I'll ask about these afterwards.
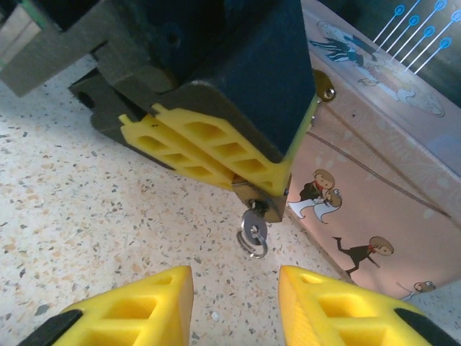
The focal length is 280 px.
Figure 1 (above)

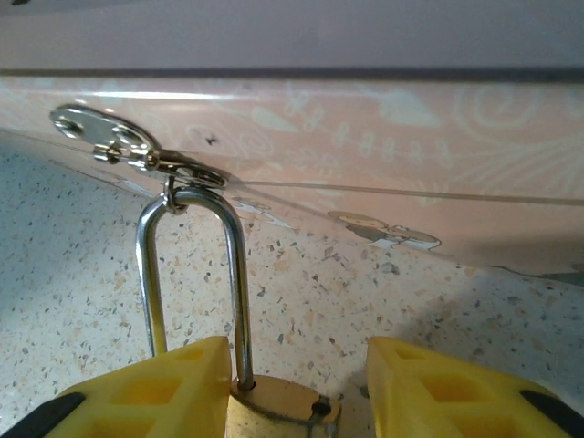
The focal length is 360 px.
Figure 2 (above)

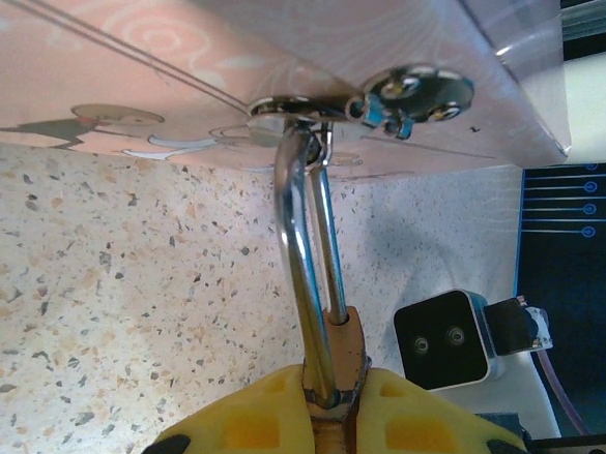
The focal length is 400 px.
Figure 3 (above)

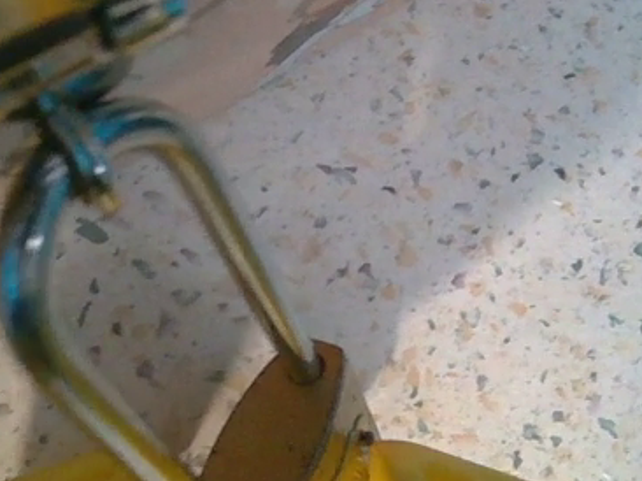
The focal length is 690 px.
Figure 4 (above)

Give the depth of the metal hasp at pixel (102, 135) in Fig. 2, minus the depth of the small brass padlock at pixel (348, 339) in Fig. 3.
-1.0 inches
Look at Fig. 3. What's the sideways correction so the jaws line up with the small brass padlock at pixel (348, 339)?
Right by 0.1 inches
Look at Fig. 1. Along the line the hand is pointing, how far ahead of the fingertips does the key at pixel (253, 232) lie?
~0.8 inches
